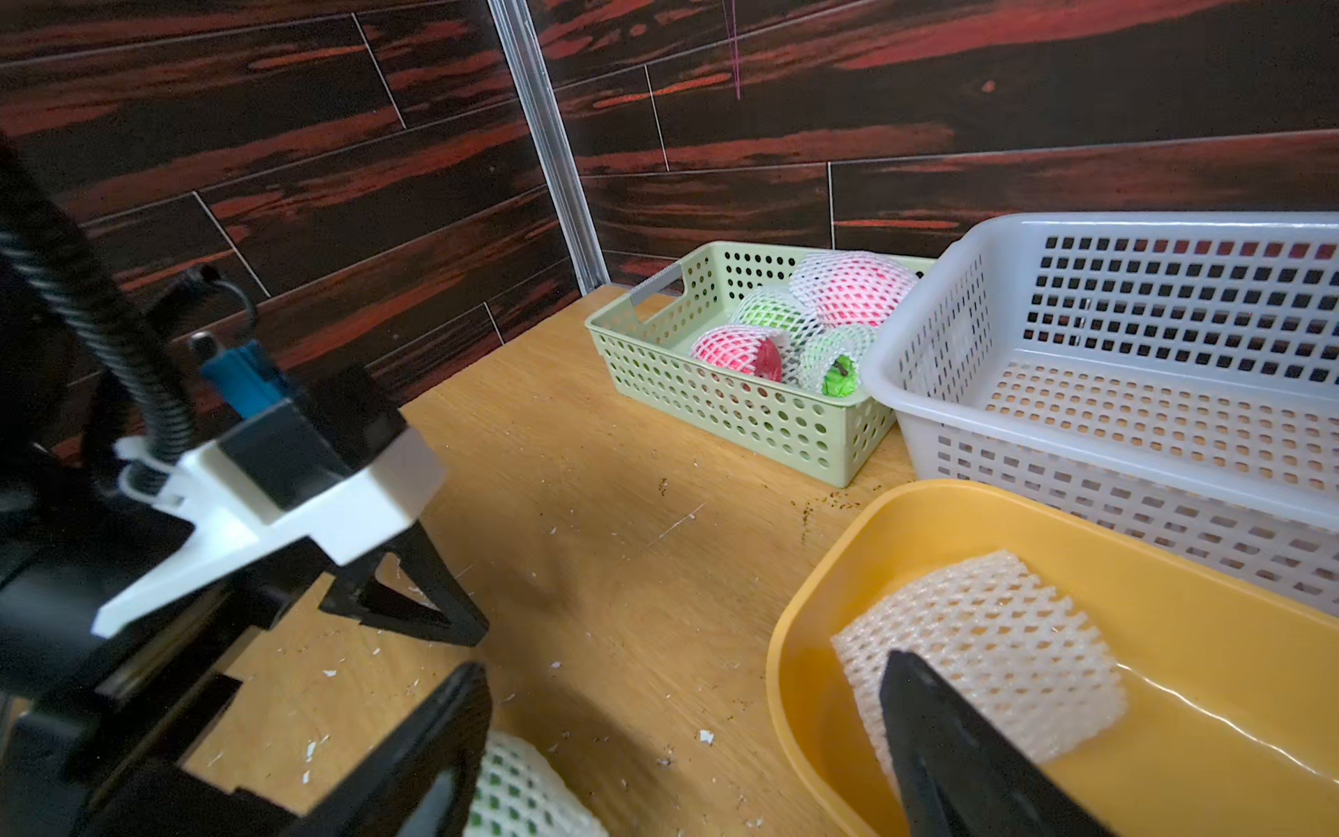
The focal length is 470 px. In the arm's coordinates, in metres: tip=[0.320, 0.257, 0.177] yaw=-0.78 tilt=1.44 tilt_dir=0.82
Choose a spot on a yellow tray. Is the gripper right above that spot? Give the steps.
Yellow tray: pixel (1220, 751)
Spot straight below the gripper: below the picture
Error right in the picture ≈ 0.193 m
Error up in the picture ≈ 0.039 m
Picture right, in the arm's axes = (cos(yaw), sin(yaw)) = (cos(-0.78), sin(-0.78)) = (0.711, -0.703)
Picture up, in the arm's axes = (-sin(yaw), cos(yaw)) = (0.703, 0.711)
Move = error right × picture right + error up × picture up = 0.193 × (0.711, -0.703) + 0.039 × (0.703, 0.711) = (0.165, -0.108) m
Goal = tip + move = (0.320, 0.257) + (0.165, -0.108) = (0.485, 0.149) m
Distance to move = √(0.165² + (-0.108)²) = 0.197 m
Lined up (within 0.02 m)? 0.197 ≥ 0.02, so no
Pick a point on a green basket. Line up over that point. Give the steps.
Green basket: pixel (820, 434)
Spot straight below the gripper: below the picture
Error right in the picture ≈ 0.073 m
Error up in the picture ≈ 0.212 m
Picture right, in the arm's axes = (cos(yaw), sin(yaw)) = (cos(-0.78), sin(-0.78)) = (0.711, -0.703)
Picture up, in the arm's axes = (-sin(yaw), cos(yaw)) = (0.703, 0.711)
Move = error right × picture right + error up × picture up = 0.073 × (0.711, -0.703) + 0.212 × (0.703, 0.711) = (0.201, 0.099) m
Goal = tip + move = (0.320, 0.257) + (0.201, 0.099) = (0.521, 0.356) m
Distance to move = √(0.201² + 0.099²) = 0.224 m
Already lined up (within 0.02 m)? 0.224 ≥ 0.02, so no
